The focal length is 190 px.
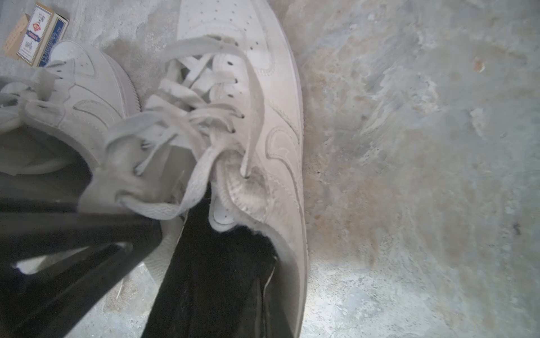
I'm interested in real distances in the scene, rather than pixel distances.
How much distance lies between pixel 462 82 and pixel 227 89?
0.634 feet

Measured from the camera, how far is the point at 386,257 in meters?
0.162

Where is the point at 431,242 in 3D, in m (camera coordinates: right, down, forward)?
(0.138, 0.048, 0.154)

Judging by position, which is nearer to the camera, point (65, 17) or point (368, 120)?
point (368, 120)

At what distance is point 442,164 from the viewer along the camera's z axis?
0.156 m

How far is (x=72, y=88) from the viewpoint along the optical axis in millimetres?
199

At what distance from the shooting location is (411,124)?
0.165 metres

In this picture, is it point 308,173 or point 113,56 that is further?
point 113,56

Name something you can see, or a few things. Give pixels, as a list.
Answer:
- shoe (275, 122)
- black insole (210, 277)

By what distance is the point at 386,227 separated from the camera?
16.4cm

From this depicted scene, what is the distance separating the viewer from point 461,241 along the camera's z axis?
5.83 inches

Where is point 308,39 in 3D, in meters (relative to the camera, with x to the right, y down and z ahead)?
(0.049, -0.135, 0.197)

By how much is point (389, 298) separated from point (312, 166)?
0.123 metres

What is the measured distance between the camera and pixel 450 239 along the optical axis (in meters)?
0.150

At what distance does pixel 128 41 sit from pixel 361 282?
409 mm

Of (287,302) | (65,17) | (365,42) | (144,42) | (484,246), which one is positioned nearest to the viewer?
(287,302)

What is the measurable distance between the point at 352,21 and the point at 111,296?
41.0 centimetres

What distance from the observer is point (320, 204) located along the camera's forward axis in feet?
0.595
